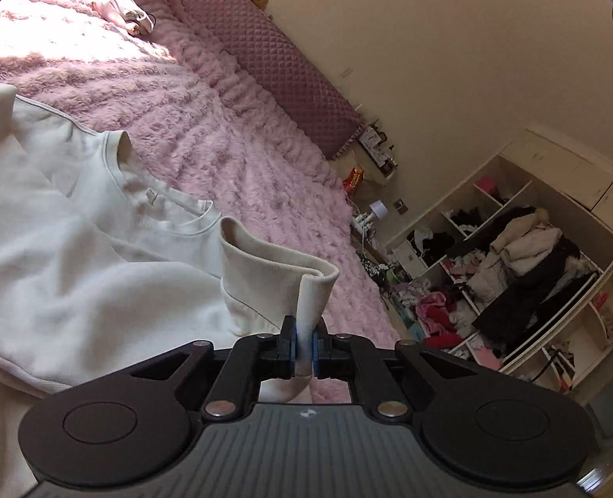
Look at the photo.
Input: closer one? pixel (x=171, y=157) / pixel (x=523, y=260)
Output: When pixel (x=171, y=157) and pixel (x=523, y=260) are compared by distance to the camera, the closer is pixel (x=171, y=157).
Input: How far off is pixel (x=510, y=195) from whoever took this picture, in m?
Output: The depth of pixel (x=510, y=195) is 2.51 m.
Input: What depth would a depth sensor at the camera report for pixel (x=282, y=6), in m?
Output: Pixel (x=282, y=6) is at a depth of 1.51 m.
Input: What distance separates pixel (x=523, y=260) from pixel (x=282, y=6), in m?
Output: The Euclidean distance from pixel (x=523, y=260) to pixel (x=282, y=6) measures 2.51 m.
Input: How much distance separates the camera from pixel (x=323, y=242), in m?
Output: The camera sees pixel (x=323, y=242) at a depth of 0.80 m.
Input: I need the actual distance from pixel (x=171, y=157) to pixel (x=323, y=242), not the on-screen one. I need it in m.
Output: The segment joining pixel (x=171, y=157) and pixel (x=323, y=242) has a length of 0.49 m.
Input: whether pixel (x=474, y=186) is farther from the viewer than pixel (x=481, y=100)
(Y/N)
Output: Y
